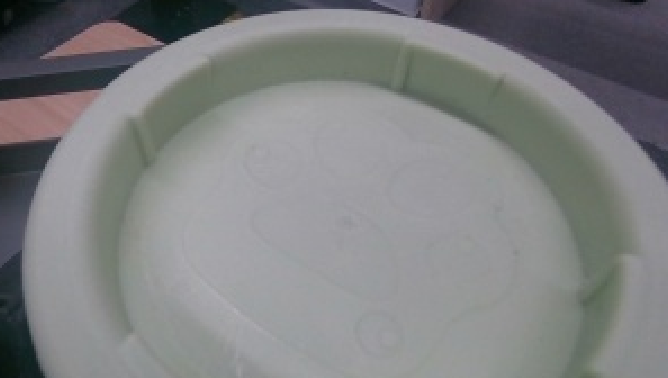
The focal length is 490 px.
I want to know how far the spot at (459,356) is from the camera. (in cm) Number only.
7.2

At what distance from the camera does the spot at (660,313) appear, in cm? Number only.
6.6

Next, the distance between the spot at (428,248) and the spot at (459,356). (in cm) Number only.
1.8

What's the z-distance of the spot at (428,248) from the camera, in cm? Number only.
8.3

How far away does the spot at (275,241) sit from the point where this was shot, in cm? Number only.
8.0

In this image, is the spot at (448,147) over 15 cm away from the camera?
No

